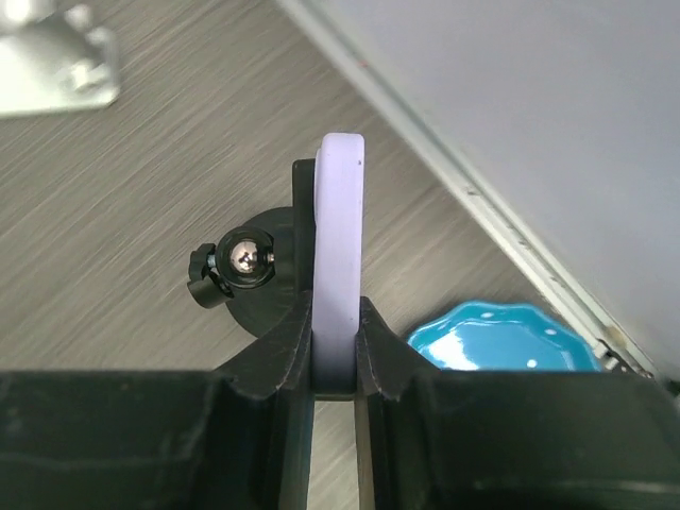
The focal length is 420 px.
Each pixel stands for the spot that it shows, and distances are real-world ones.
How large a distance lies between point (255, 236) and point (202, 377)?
0.136 m

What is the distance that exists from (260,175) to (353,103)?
105mm

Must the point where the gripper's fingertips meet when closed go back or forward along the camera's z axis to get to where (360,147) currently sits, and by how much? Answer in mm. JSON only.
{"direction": "back", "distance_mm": 33}

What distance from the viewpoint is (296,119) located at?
36.5 centimetres

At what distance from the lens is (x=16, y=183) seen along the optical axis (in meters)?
0.345

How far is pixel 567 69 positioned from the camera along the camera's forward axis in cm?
25.1

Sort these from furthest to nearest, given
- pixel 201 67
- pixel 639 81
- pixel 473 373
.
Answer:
pixel 201 67 → pixel 639 81 → pixel 473 373

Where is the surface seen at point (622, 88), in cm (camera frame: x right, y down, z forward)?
(15.8, -9.3, 23.1)

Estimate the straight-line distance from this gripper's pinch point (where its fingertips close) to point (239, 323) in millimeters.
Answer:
207

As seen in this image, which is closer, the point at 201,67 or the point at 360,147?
the point at 360,147

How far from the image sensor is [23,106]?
0.345 m

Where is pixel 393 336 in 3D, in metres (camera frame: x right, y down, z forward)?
(0.012, 0.020, 0.100)

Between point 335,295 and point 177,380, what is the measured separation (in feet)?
0.241

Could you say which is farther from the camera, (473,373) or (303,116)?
(303,116)

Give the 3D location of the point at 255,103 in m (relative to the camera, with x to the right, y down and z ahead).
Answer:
(-0.076, -0.133, 0.365)

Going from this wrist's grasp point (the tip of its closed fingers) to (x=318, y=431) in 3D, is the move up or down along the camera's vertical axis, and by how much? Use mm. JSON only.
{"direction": "down", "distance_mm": 126}

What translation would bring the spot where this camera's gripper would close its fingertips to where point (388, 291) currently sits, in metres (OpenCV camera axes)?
(0.042, 0.013, 0.203)

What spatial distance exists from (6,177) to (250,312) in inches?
9.27

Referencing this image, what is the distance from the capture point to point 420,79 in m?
0.382

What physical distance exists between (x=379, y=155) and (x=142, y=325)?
245mm

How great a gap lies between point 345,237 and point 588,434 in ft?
0.269

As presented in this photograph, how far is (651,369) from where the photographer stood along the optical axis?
39.1 cm

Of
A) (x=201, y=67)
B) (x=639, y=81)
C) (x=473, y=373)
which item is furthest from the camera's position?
(x=201, y=67)

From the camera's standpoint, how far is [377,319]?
11.4cm

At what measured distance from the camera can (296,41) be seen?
0.374 meters

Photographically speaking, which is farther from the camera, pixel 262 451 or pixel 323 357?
pixel 323 357

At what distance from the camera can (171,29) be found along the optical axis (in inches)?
14.50
